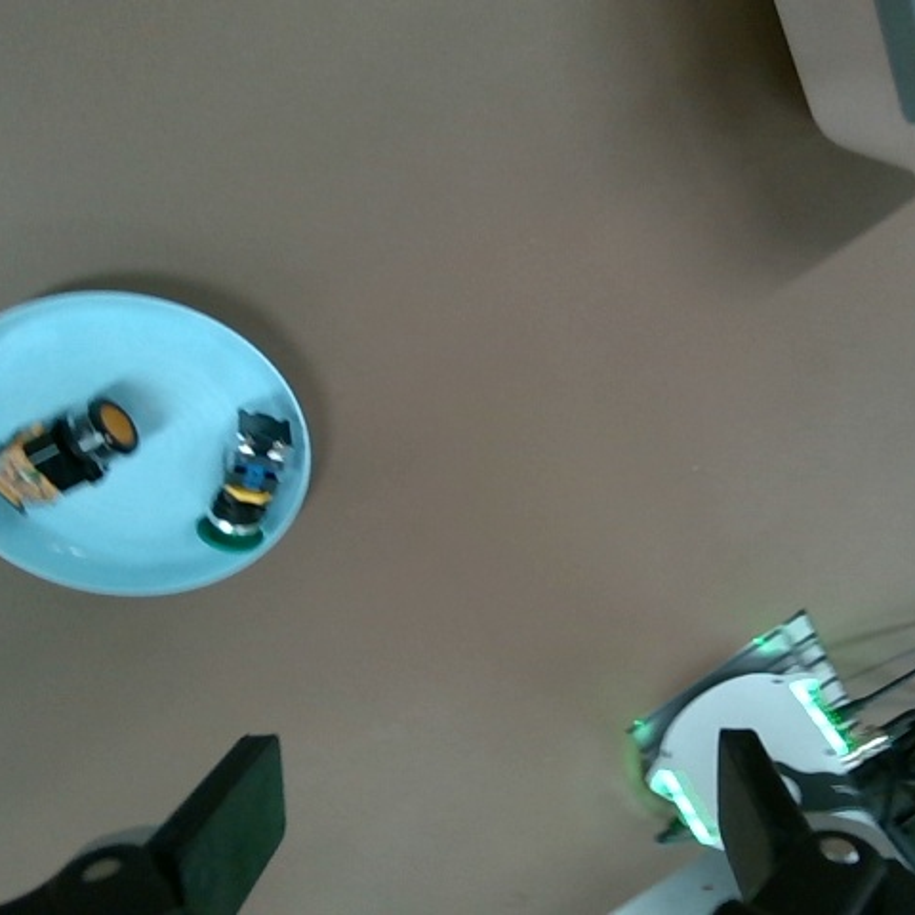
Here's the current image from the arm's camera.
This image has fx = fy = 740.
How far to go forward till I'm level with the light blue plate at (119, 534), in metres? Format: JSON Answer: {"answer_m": 0.277}
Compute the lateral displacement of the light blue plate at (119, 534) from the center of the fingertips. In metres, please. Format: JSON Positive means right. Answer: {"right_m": -0.250}
